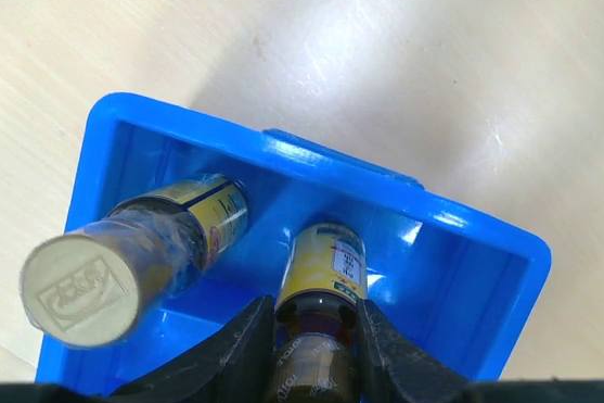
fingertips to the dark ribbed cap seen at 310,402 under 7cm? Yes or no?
yes

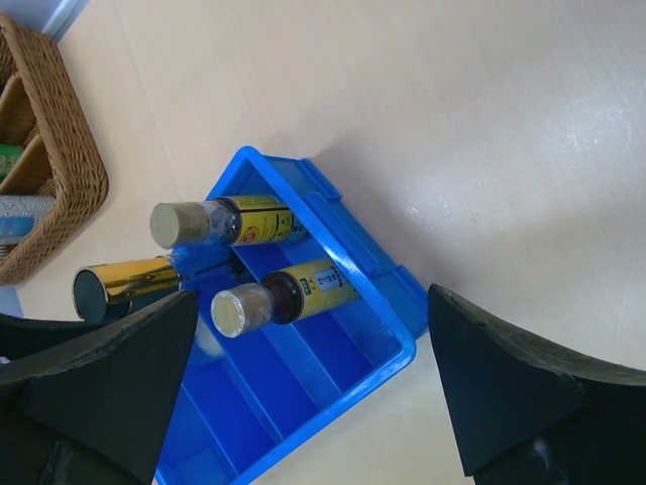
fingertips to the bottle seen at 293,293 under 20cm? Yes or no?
yes

